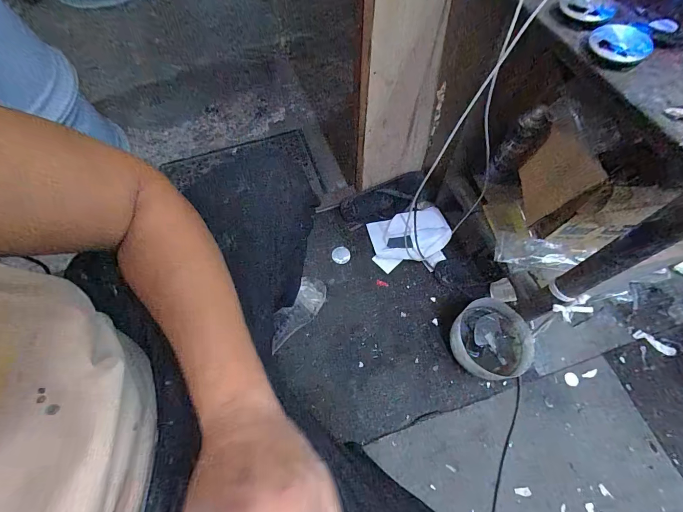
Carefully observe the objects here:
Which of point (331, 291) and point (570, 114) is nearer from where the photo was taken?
point (570, 114)

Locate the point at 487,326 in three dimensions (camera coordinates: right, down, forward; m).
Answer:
(0.331, 0.159, 0.752)

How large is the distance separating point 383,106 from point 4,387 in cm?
70.7

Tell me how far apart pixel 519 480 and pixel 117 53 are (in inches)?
70.78

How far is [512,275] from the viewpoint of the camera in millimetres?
702

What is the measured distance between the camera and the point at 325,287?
81.3 centimetres

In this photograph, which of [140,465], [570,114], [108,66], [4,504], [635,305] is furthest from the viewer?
[108,66]

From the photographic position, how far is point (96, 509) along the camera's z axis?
0.758 ft

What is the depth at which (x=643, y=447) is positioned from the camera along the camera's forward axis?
675mm

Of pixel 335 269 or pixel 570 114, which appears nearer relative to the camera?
pixel 570 114

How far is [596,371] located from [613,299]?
0.192m

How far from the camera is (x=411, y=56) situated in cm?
62.4

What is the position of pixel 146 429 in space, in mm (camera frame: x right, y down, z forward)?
(-172, 153, 293)

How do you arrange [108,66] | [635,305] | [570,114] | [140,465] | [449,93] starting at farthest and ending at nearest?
[108,66], [635,305], [449,93], [570,114], [140,465]

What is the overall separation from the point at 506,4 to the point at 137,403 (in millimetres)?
698

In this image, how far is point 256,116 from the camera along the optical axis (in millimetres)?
1078

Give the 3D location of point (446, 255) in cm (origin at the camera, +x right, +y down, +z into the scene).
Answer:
(27.3, -0.2, 86.0)

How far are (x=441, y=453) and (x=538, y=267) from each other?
0.428 metres

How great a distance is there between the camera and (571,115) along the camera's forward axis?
0.597 meters

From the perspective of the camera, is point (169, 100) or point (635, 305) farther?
point (169, 100)

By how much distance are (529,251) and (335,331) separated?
1.504 feet

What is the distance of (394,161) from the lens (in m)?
0.844

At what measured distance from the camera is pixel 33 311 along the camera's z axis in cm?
21.5
